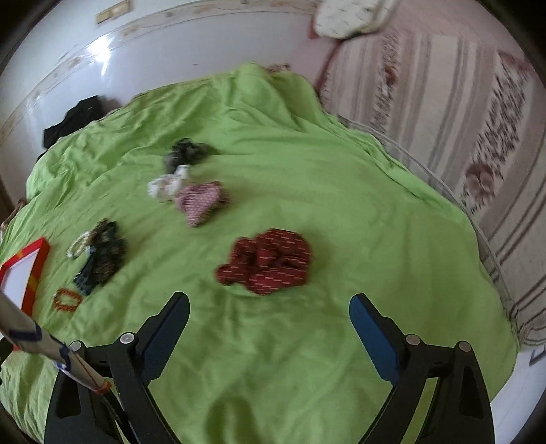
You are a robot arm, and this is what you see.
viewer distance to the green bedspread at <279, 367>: 145mm
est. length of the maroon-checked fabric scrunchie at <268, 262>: 98mm
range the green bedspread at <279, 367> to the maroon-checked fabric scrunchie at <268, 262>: 97mm
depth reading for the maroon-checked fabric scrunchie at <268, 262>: 199mm
